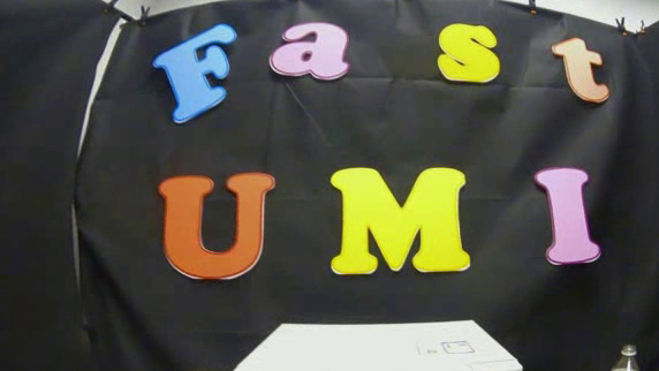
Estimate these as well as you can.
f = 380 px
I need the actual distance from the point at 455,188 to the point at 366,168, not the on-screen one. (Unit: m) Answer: 0.235 metres
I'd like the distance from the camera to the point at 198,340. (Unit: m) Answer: 0.848 metres
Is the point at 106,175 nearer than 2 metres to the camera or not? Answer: yes
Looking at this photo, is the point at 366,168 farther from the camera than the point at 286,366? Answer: yes
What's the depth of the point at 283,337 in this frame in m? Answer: 0.615 metres
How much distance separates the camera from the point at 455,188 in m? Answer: 0.907 metres
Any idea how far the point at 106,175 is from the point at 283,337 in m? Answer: 0.763 metres
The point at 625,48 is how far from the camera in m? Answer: 0.946 metres
